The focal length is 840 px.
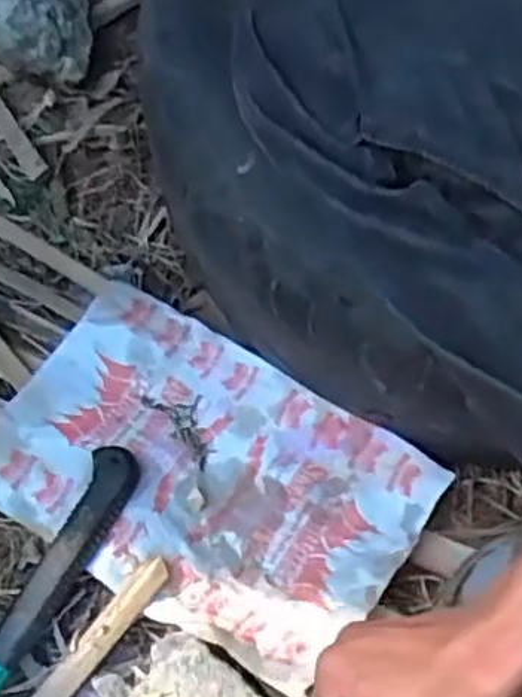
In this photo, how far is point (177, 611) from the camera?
57.3cm

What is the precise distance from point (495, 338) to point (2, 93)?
21.80 inches

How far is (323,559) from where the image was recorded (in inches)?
23.43

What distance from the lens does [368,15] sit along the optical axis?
0.359 m

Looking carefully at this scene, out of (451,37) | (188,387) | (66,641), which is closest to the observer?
(451,37)

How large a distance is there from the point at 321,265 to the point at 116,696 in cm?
32.7

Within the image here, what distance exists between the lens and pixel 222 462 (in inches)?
24.94

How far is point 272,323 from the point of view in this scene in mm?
583

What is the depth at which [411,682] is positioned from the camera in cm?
37.7

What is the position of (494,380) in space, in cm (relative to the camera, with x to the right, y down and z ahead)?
(11.6, 1.7, 42.7)

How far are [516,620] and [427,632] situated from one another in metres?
0.048

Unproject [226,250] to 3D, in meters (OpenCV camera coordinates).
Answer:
(-0.024, -0.064, 0.574)

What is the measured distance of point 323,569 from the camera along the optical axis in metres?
0.592

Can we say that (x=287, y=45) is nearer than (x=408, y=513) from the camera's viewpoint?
Yes

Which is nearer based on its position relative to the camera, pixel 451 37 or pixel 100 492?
pixel 451 37

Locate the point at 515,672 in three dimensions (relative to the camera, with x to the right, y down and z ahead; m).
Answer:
(0.112, 0.143, 0.365)

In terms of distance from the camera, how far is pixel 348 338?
1.746 feet

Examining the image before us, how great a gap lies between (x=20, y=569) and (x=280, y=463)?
211mm

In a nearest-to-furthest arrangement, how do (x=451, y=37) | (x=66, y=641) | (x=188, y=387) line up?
(x=451, y=37) → (x=66, y=641) → (x=188, y=387)

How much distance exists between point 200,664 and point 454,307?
27.6 cm

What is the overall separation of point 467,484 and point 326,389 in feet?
0.461

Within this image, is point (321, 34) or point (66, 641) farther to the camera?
point (66, 641)

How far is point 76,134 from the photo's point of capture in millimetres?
745
